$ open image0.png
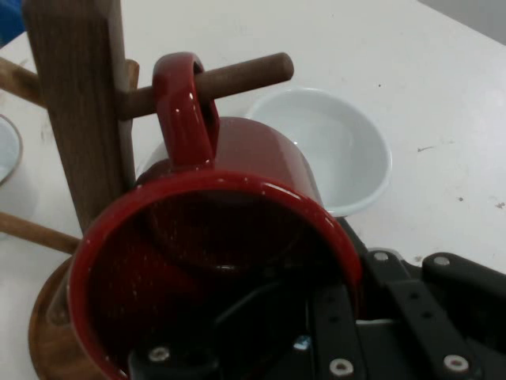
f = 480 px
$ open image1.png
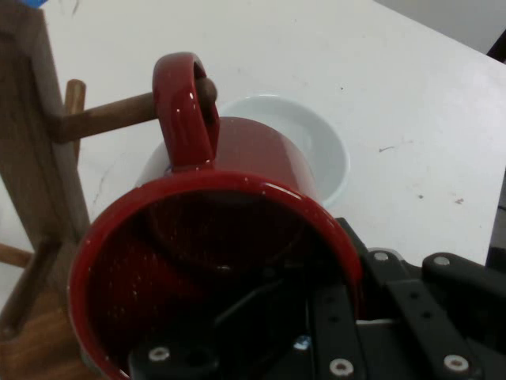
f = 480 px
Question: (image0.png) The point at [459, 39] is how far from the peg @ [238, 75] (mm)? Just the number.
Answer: 649

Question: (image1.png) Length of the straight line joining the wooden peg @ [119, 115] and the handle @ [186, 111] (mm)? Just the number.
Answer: 44

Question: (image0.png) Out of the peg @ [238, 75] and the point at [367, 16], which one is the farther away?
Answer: point at [367, 16]

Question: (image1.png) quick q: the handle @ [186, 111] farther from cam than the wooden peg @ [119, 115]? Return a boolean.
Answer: false

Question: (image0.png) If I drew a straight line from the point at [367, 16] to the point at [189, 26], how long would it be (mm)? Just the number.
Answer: 260

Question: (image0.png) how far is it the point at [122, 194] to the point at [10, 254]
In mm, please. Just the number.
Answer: 246

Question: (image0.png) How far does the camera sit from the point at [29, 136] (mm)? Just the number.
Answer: 456

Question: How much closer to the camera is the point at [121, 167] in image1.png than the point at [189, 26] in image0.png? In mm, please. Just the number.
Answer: 105

